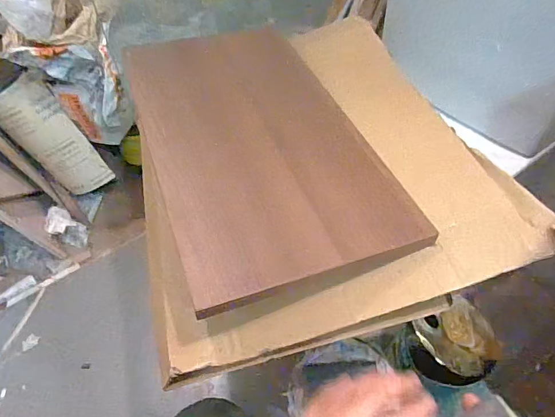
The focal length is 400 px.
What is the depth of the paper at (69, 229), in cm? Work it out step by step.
Endpoints: (46, 215), (88, 242)
Actual size ≈ 13.3 cm
Size in the image = √((88 - 46)² + (242 - 215)²) = 50 px
Distance from the camera = focal length × actual size / size in the image = 400 × 13.3 / 50 = 106.4 cm
